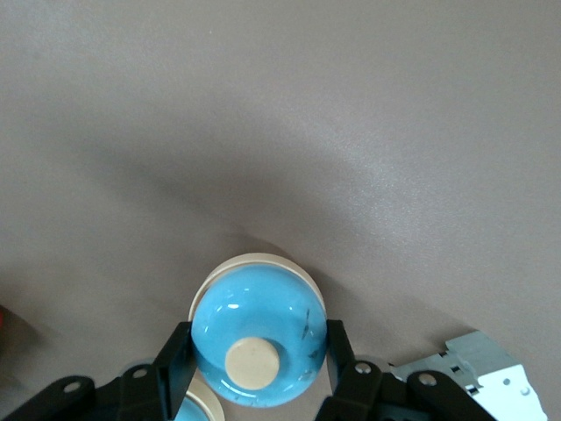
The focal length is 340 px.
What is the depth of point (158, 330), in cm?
19.3
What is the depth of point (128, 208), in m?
0.186
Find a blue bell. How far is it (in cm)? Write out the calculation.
Location: (259, 336)
Edge pixels: (192, 337), (325, 324)
Apparent span = √((325 − 192)² + (337 − 324)²) = 134 px
True span ≈ 5.3 cm
Depth = focal length × true span ÷ apparent span = 340 × 5.3 ÷ 134 = 13.4 cm
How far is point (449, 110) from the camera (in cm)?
17.2
